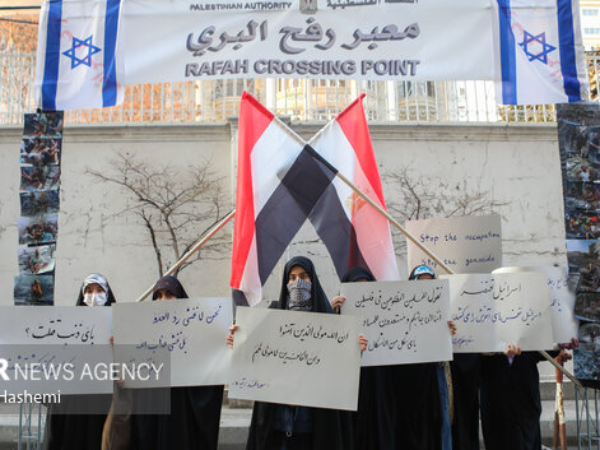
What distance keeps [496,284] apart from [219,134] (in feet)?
18.3

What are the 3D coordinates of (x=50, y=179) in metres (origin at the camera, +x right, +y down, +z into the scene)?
(-2.13, -0.39, 4.78)

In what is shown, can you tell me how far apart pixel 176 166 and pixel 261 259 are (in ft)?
16.6

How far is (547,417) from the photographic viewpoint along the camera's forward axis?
7.32 metres

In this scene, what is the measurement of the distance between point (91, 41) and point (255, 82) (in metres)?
4.43

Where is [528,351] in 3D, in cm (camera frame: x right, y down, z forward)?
(171, 94, 430)

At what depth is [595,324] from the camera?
15.3 feet

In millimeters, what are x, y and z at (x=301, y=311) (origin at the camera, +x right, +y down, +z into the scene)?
(7, 542, 3557)

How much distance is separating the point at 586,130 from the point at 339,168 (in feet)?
7.20

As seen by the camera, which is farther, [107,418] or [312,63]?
[312,63]

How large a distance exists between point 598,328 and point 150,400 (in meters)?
3.53

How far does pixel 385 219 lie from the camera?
178 inches

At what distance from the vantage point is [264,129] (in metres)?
4.27

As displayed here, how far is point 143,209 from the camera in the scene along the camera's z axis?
8533 mm

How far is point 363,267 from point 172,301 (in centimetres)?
160

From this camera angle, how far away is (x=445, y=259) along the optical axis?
468 cm

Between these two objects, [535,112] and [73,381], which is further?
[535,112]

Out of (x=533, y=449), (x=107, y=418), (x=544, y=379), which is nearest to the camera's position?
(x=107, y=418)

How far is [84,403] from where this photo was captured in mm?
3757

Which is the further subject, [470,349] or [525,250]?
[525,250]

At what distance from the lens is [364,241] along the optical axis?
4518mm

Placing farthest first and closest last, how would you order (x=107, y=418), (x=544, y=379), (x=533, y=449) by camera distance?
(x=544, y=379)
(x=533, y=449)
(x=107, y=418)

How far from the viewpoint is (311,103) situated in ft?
29.8
